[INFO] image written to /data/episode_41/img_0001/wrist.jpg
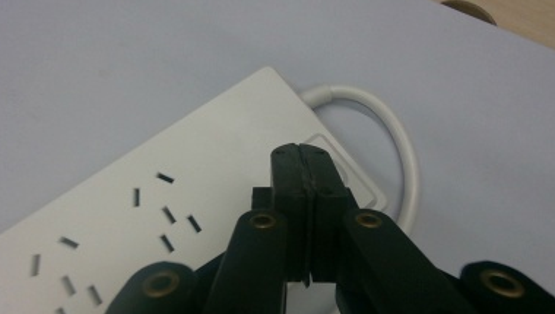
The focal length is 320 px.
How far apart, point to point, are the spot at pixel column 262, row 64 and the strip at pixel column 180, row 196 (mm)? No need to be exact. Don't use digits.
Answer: ninety-one millimetres
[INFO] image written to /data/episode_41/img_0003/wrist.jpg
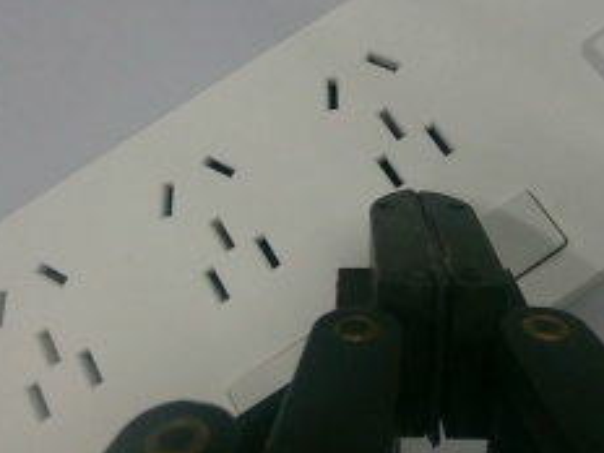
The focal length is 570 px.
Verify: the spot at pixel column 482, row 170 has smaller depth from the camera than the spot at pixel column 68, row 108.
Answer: yep
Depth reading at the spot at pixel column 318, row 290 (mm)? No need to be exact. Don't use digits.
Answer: one hundred nineteen millimetres
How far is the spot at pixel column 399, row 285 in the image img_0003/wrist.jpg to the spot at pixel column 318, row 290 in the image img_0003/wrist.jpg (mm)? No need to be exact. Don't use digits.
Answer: forty-four millimetres
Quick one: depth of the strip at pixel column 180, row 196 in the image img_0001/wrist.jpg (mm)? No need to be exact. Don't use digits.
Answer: one hundred thirty-two millimetres
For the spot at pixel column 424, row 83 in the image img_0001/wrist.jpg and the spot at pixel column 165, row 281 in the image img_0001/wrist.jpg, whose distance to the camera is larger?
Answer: the spot at pixel column 424, row 83 in the image img_0001/wrist.jpg
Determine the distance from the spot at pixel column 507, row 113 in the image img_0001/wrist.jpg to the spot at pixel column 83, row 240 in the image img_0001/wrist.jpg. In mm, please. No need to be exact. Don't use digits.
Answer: two hundred eighteen millimetres
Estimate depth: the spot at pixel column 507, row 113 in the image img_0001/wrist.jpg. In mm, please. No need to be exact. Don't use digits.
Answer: one hundred seventy-six millimetres
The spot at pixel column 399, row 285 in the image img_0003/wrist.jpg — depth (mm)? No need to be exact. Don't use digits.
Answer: seventy-six millimetres
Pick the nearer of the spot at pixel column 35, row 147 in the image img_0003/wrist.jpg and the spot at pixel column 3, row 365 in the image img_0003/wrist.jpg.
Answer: the spot at pixel column 3, row 365 in the image img_0003/wrist.jpg
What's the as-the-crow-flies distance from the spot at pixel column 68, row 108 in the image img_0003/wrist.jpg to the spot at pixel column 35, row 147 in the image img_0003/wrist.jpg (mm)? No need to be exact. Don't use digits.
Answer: fifteen millimetres
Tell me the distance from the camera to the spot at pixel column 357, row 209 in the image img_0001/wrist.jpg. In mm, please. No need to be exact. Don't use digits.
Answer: seventy-six millimetres
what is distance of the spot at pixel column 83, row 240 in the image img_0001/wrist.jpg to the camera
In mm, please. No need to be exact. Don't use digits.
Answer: one hundred twenty-five millimetres
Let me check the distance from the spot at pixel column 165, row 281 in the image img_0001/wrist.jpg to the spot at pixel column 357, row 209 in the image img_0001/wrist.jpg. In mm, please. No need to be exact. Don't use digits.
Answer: forty-five millimetres
